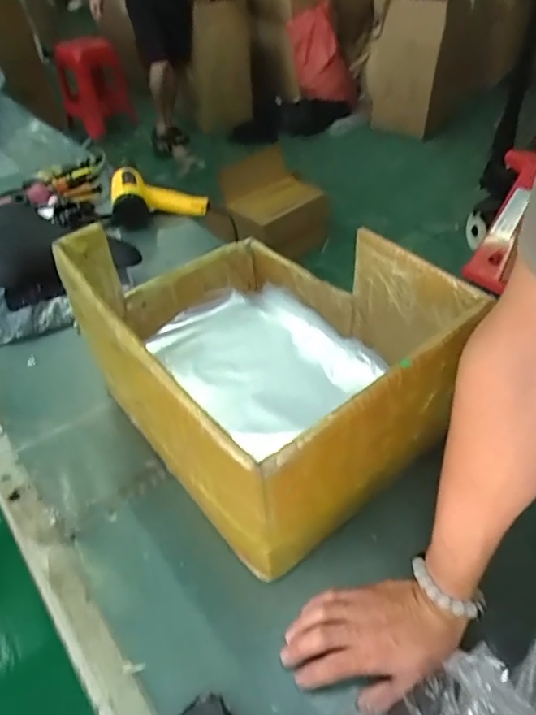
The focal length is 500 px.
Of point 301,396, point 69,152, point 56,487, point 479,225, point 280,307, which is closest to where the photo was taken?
point 56,487

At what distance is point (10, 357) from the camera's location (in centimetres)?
73.6

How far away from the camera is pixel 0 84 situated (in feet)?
5.02

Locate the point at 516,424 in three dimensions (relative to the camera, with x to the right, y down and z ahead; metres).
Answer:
(0.177, 0.048, 0.356)

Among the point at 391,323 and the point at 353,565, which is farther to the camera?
the point at 391,323

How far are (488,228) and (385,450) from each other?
1.87 meters

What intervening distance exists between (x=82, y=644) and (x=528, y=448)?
17.05 inches

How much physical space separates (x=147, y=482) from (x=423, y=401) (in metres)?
0.34

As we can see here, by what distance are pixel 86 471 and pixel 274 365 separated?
280 millimetres

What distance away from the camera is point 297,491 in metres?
0.40

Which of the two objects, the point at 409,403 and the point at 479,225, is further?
the point at 479,225

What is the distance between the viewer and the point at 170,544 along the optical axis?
1.788ft

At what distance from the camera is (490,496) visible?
0.39m

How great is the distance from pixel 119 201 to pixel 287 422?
1.961 ft

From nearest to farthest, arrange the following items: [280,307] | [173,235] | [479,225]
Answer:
[280,307], [173,235], [479,225]

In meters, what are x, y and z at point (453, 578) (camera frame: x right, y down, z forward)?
(0.162, 0.193, 0.437)

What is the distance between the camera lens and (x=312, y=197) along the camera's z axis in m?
2.24

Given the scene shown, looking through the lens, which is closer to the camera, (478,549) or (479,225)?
(478,549)

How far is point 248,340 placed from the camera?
2.445 ft

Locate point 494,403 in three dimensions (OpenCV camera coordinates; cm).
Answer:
(15.9, 3.2, 35.1)

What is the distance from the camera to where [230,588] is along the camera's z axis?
52.0cm

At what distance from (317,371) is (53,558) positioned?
1.265 feet

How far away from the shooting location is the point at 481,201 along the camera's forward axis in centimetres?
218.0
